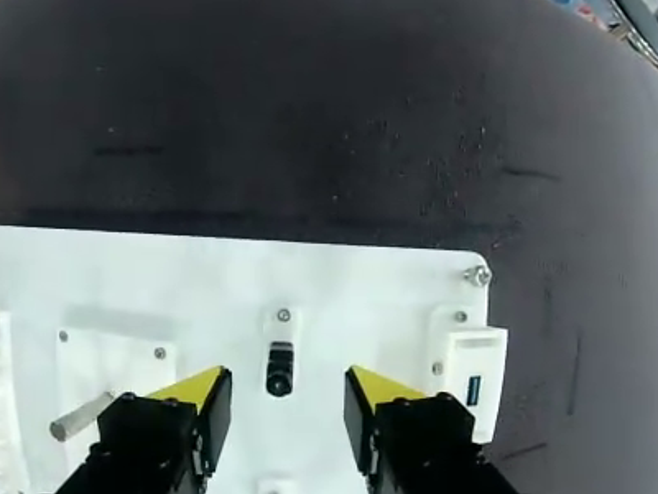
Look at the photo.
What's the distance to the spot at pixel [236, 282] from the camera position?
13.7 centimetres from the camera.
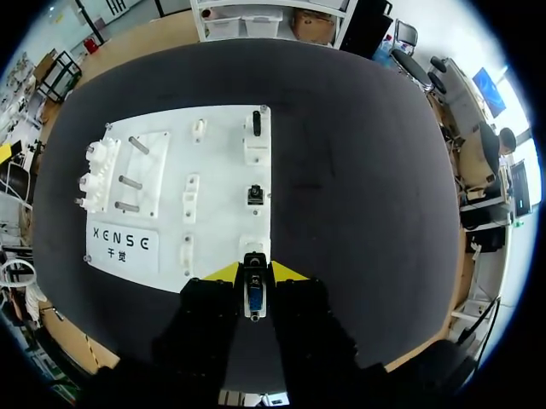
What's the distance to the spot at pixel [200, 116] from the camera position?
22.6 centimetres from the camera.
